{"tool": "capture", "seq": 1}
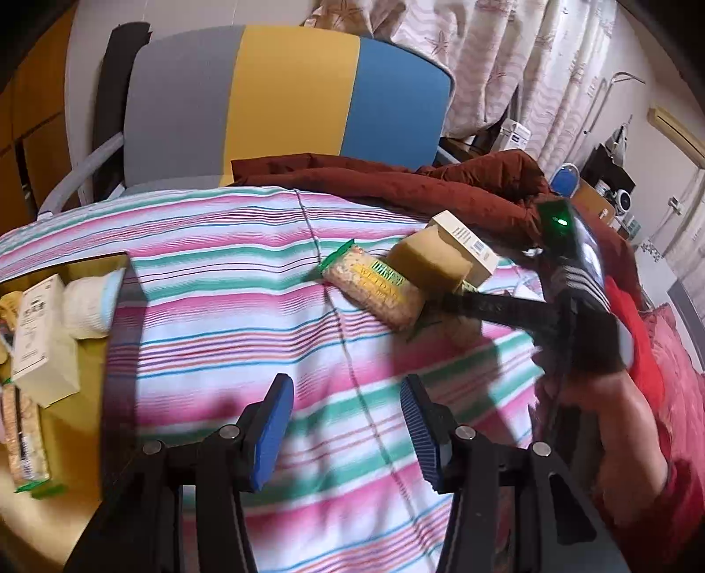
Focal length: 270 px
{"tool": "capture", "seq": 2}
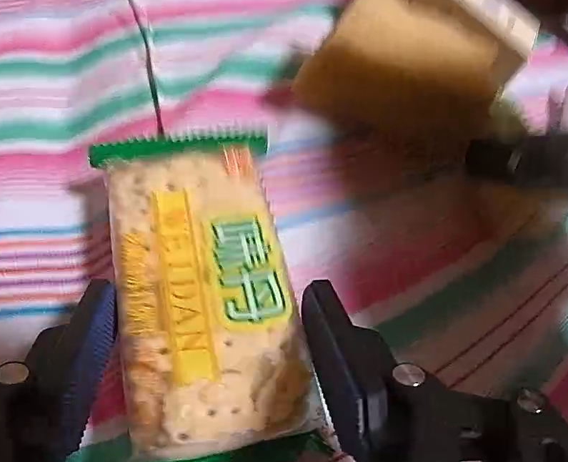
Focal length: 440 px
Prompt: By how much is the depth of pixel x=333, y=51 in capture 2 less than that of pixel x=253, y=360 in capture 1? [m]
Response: 0.026 m

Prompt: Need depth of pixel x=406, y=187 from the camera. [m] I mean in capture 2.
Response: approx. 0.180 m

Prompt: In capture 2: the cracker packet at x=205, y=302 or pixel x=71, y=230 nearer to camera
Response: the cracker packet at x=205, y=302

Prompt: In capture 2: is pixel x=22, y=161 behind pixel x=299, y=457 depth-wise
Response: yes

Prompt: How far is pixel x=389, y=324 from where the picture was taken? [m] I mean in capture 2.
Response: approx. 0.144 m

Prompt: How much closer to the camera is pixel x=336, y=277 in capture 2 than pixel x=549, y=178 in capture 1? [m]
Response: 1.082 m

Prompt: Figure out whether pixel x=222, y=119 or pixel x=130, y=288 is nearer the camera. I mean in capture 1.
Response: pixel x=130, y=288

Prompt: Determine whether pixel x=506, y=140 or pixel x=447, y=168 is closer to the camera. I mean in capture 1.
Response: pixel x=447, y=168

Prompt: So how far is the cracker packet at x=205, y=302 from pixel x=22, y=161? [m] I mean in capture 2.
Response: approx. 0.102 m

